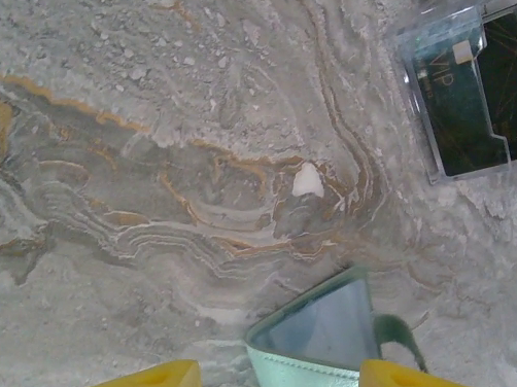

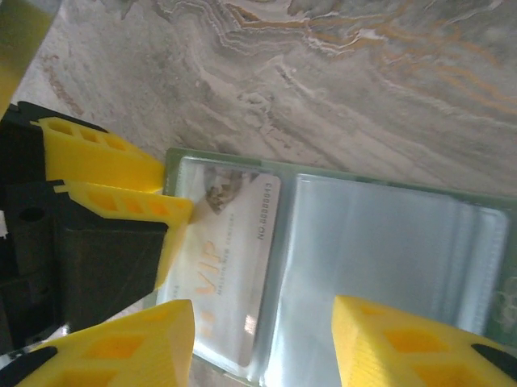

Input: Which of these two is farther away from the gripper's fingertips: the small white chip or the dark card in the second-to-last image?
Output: dark card
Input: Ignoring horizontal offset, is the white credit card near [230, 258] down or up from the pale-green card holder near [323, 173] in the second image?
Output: down
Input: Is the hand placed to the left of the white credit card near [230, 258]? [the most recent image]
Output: No.
